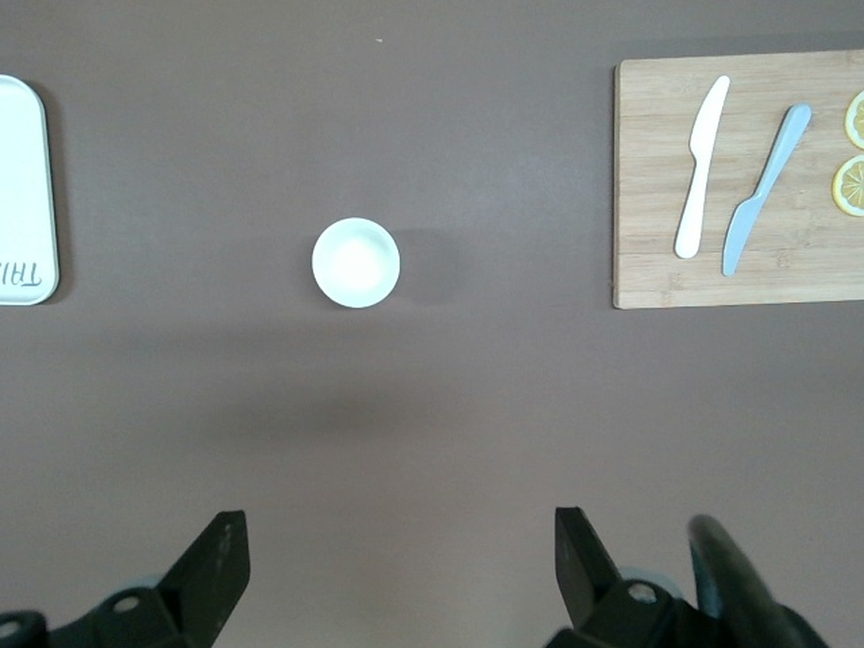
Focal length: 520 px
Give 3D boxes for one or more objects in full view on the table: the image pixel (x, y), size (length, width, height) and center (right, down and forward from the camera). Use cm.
white bowl: [355, 262]; [7.6, 7.3, 6.8]; [-6.9, -5.9, 49.7] cm

